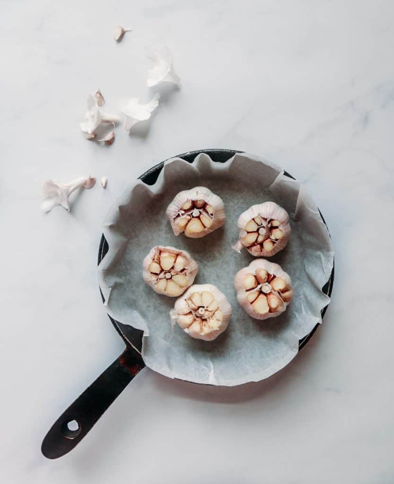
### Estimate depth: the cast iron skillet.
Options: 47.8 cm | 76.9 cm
76.9 cm

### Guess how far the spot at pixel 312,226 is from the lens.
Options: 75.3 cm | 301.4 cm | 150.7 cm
75.3 cm

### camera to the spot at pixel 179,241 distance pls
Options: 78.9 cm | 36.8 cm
78.9 cm

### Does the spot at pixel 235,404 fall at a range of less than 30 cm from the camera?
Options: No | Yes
No

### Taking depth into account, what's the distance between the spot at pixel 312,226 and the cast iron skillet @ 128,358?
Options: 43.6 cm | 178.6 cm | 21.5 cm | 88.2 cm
21.5 cm

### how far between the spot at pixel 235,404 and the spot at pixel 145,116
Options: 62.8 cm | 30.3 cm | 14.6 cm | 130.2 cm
30.3 cm

